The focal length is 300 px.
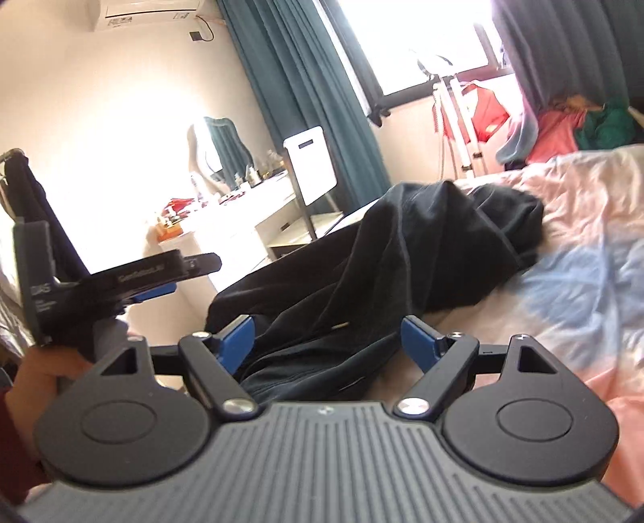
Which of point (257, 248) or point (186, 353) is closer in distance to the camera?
point (186, 353)

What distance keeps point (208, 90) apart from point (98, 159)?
90.8cm

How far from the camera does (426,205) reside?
425mm

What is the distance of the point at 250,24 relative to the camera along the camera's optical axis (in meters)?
1.733

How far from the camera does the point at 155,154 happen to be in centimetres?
144.1

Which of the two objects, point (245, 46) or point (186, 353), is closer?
point (186, 353)

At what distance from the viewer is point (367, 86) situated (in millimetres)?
1820

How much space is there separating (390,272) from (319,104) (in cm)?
181.8

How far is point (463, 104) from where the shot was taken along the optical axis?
1204 mm

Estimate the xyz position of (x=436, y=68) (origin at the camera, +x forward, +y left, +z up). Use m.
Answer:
(1.041, -0.453, 0.762)

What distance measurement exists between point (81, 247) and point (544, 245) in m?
1.712

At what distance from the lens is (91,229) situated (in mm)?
1147

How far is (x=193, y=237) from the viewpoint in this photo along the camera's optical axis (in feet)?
3.911

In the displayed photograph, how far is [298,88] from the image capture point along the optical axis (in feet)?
6.195

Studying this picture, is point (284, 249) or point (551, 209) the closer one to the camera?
point (551, 209)

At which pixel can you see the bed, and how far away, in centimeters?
(583, 257), 33.6 centimeters

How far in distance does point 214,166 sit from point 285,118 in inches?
27.21

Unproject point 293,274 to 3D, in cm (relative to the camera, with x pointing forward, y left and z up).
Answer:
(51.0, 6.0, -4.2)
